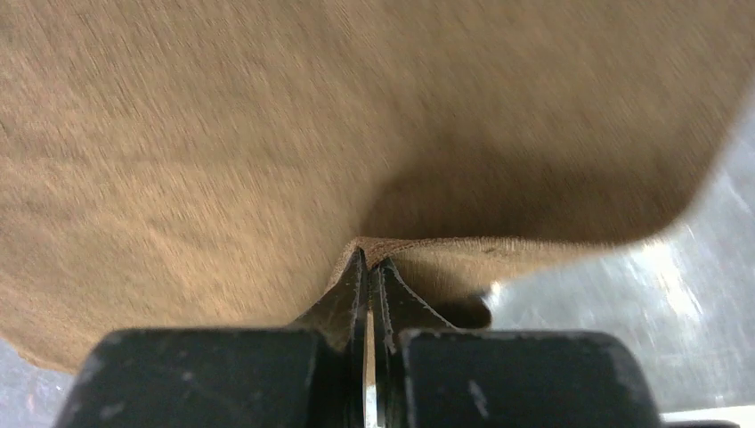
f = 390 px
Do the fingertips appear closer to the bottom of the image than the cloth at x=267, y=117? yes
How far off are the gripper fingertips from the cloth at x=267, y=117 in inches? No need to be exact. 3 inches
